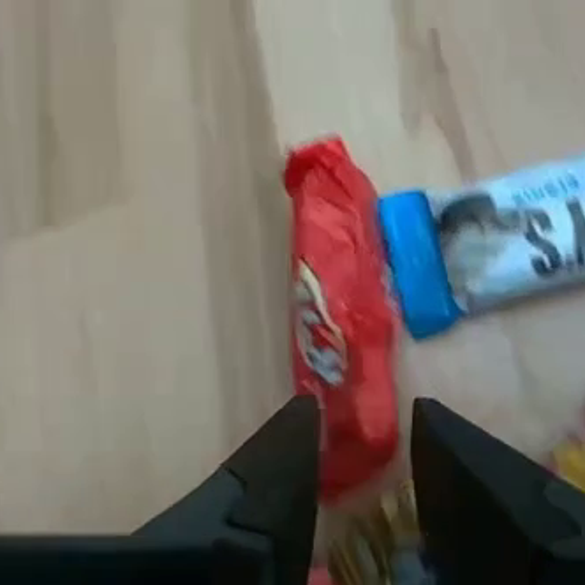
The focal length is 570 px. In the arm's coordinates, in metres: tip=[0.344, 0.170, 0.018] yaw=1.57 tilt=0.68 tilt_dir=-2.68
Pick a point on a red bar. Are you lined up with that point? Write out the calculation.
Red bar: at (340, 353)
Spot straight below the gripper: (373, 417)
Error right in the image ≈ -0.007 m
Error up in the image ≈ 0.013 m
Image right, in the arm's axes = (cos(yaw), sin(yaw)) = (cos(1.57), sin(1.57)) = (0.001, 1.000)
Image up, in the arm's axes = (-sin(yaw), cos(yaw)) = (-1.000, 0.001)
Move = error right · image right + error up · image up = -0.007 · (0.001, 1.000) + 0.013 · (-1.000, 0.001) = (-0.013, -0.007) m
New position = tip + move = (0.344, 0.170) + (-0.013, -0.007) = (0.331, 0.163) m
Distance to move = √((-0.013)² + (-0.007)²) = 0.015 m
Lined up (within 0.02 m)? 0.015 < 0.02, so yes
